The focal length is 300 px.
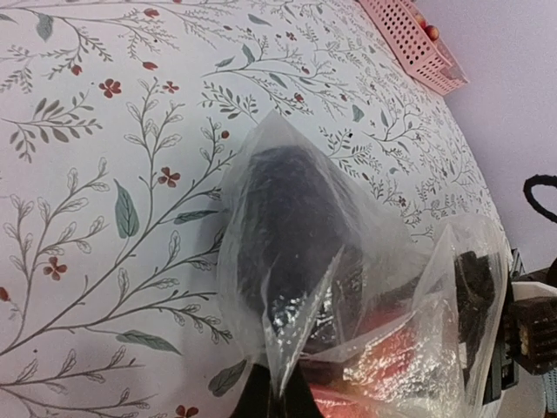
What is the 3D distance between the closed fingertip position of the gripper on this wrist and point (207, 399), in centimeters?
7.9

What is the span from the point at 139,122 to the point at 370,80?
13.36 inches

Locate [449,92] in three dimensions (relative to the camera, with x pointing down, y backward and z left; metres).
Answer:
(-0.273, -0.603, -0.423)

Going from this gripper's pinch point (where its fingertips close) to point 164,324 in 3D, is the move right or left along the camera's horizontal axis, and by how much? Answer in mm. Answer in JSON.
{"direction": "left", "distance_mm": 59}

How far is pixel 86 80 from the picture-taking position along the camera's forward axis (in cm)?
16.3

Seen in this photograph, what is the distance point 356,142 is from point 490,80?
559 mm

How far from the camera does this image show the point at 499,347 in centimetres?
15.5

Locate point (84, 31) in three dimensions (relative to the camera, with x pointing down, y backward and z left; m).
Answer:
(-0.136, -0.173, 0.150)

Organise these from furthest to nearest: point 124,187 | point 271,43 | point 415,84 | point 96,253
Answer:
1. point 415,84
2. point 271,43
3. point 124,187
4. point 96,253

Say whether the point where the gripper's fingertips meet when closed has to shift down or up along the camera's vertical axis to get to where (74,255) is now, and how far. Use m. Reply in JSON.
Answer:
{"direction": "up", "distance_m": 0.026}

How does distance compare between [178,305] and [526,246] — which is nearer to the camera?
[178,305]

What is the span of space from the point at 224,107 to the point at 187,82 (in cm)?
3.6

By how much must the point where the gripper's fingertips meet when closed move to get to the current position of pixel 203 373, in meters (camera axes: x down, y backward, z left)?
(0.040, -0.048, 0.040)

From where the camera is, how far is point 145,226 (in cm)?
15.6

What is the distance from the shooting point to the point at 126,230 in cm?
14.9

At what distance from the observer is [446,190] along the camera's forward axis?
1.312 feet

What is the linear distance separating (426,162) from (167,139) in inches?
14.30

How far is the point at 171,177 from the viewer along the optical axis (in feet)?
0.58

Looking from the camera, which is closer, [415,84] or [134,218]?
[134,218]

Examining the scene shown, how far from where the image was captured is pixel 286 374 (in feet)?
0.24

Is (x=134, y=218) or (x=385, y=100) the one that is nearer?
(x=134, y=218)

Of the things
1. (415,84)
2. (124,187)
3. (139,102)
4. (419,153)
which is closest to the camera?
(124,187)

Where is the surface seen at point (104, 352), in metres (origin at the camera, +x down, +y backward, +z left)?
(0.073, -0.118, 0.086)

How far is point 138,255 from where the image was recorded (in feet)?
0.49

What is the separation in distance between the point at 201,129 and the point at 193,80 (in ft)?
0.16

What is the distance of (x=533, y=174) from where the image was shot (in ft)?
1.69

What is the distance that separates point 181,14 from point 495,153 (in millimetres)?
723
